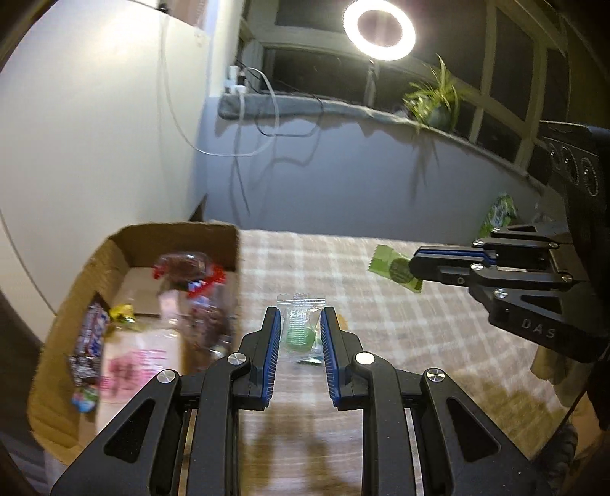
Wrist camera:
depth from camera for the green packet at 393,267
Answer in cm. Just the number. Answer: 16.2
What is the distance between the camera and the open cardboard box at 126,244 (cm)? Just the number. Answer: 23.2
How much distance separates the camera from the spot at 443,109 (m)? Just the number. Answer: 0.555
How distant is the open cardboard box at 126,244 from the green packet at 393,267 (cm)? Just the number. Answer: 29.3
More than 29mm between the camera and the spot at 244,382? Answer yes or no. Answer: Yes.
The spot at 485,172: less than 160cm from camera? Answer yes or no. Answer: Yes.
